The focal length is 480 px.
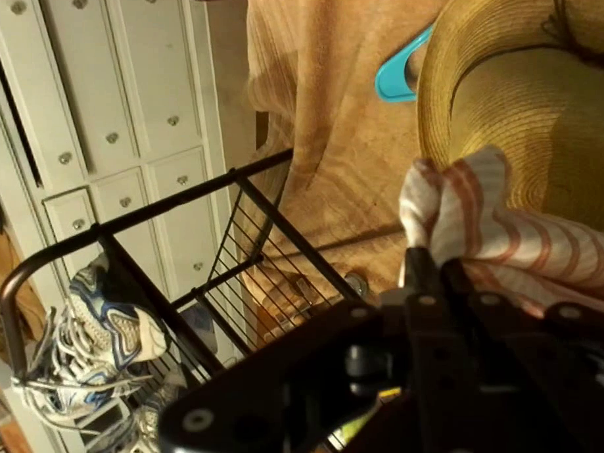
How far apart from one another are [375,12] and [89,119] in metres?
1.33

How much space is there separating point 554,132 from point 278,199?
0.45 metres

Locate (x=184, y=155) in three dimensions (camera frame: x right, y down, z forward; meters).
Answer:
(-0.455, -0.277, 1.925)

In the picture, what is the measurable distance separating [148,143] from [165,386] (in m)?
1.49

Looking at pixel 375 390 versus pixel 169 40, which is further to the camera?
pixel 169 40

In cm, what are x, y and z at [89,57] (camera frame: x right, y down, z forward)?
(-64.5, -51.7, 153.5)

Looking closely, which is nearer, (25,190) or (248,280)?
(248,280)

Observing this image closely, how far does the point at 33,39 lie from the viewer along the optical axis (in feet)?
4.58

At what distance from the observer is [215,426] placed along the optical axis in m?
0.09

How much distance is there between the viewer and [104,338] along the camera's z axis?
1.394ft

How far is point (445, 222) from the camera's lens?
164 millimetres

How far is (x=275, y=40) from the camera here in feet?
2.08

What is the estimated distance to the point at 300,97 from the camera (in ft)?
1.92

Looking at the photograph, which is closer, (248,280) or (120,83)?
(248,280)

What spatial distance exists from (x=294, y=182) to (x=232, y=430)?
1.968ft

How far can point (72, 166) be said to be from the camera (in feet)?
5.26

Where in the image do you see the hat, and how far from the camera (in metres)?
(574, 142), 0.319 metres

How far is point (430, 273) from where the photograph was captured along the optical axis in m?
0.14
